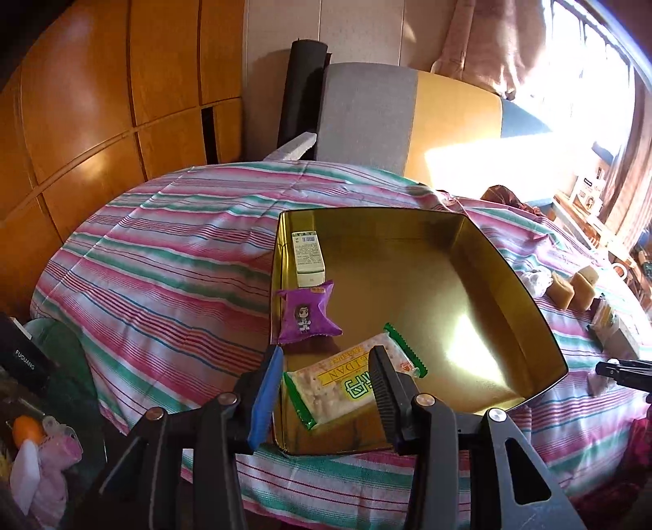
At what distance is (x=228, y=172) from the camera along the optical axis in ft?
1.707

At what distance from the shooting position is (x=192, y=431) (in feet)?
0.203

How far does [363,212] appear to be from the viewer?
1.056 feet

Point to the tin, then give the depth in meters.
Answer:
(510,281), 0.247 meters

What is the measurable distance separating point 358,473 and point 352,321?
149 mm

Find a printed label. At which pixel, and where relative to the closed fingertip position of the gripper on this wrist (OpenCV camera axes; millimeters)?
(309,259), offset (-16, -63, 142)

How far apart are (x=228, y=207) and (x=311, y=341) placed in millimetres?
307

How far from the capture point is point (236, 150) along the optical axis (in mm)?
1137

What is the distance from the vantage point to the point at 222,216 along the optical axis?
1.280 feet

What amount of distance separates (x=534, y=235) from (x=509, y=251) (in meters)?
0.150

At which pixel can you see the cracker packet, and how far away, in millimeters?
(354, 379), 182 millimeters

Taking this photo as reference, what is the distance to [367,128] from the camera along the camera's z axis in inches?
33.26

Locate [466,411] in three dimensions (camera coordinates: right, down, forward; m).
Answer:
(0.132, 0.117, 0.183)

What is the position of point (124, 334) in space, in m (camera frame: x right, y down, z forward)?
(-0.233, 0.057, 0.219)

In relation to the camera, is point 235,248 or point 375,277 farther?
point 235,248

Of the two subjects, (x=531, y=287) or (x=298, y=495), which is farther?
(x=531, y=287)

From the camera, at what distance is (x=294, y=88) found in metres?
0.849

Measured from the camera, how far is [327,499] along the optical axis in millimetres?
136

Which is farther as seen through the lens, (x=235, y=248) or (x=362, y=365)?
(x=235, y=248)

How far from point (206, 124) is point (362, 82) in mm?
693
